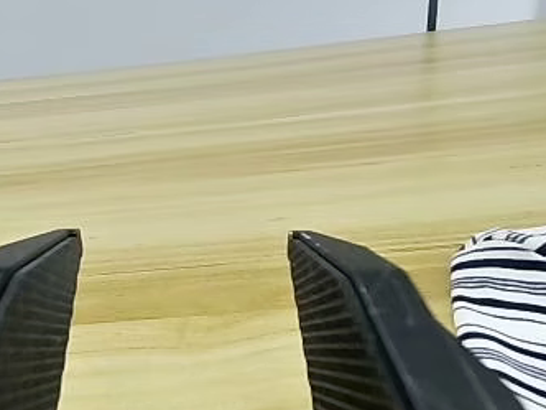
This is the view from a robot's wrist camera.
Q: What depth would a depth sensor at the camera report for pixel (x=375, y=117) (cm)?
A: The estimated depth of pixel (x=375, y=117) from the camera is 42.1 cm.
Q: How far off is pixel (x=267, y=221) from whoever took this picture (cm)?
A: Relative to the camera, pixel (x=267, y=221) sits at a depth of 25.2 cm.
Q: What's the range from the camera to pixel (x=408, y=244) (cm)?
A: The distance between the lens and pixel (x=408, y=244) is 22.5 cm.
